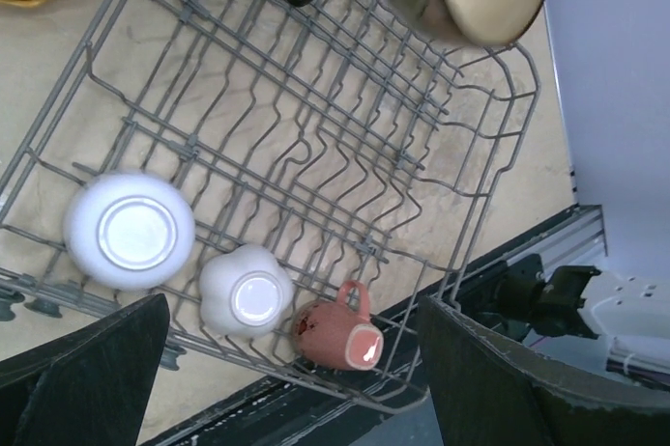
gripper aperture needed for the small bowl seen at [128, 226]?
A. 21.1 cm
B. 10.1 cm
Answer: B
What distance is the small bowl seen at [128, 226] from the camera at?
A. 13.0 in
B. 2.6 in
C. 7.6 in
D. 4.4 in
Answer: A
